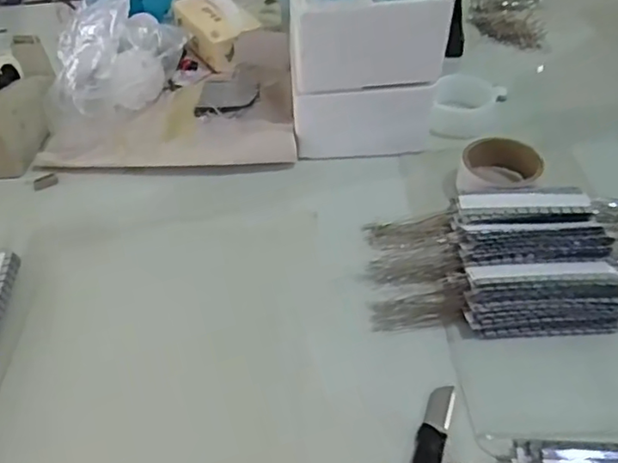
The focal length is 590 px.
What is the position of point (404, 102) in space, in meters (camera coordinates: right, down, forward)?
(0.113, -0.159, 0.757)

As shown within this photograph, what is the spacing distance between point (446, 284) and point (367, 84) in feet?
0.861

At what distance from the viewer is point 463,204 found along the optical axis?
25.94 inches

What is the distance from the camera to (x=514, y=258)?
614mm

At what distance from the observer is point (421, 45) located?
2.241 feet

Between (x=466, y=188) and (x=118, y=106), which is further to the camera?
(x=118, y=106)

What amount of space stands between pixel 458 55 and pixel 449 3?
1.019 feet

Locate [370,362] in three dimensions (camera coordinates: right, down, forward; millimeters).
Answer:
(55, 125, 579)

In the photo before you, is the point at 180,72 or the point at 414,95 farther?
the point at 180,72

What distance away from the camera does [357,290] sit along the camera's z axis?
0.624 m

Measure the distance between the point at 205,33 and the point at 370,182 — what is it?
0.369m

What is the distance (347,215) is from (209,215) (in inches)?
6.23

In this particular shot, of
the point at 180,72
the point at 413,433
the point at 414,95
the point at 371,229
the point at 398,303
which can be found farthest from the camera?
the point at 180,72

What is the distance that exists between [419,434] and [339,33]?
421mm

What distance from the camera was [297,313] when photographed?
0.609 m

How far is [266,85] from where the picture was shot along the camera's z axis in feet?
3.007

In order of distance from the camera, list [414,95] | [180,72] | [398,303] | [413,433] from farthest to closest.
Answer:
[180,72] → [414,95] → [398,303] → [413,433]

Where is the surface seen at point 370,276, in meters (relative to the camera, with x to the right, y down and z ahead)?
(0.060, 0.047, 0.637)

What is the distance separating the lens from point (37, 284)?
2.054 ft

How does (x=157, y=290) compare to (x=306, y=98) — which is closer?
(x=157, y=290)

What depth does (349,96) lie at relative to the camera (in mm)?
742

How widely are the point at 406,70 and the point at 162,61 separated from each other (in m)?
0.362

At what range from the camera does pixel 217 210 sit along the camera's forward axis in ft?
2.250
